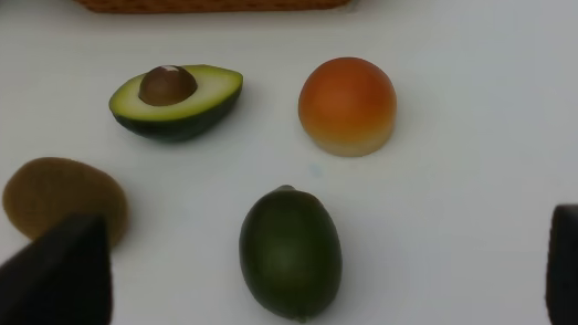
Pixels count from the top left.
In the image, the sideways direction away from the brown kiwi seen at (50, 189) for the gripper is right.
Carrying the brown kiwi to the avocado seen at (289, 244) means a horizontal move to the right in the frame.
